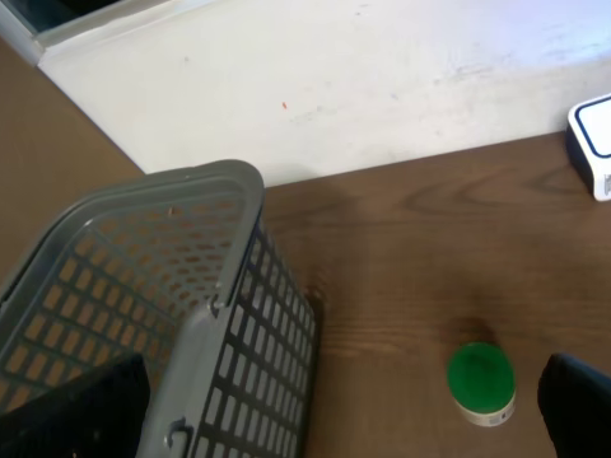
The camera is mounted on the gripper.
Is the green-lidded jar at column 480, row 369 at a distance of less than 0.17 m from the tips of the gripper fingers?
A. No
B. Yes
A
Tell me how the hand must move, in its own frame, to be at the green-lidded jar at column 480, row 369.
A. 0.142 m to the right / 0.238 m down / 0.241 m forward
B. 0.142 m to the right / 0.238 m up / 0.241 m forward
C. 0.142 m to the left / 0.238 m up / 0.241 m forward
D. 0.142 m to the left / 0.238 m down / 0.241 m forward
A
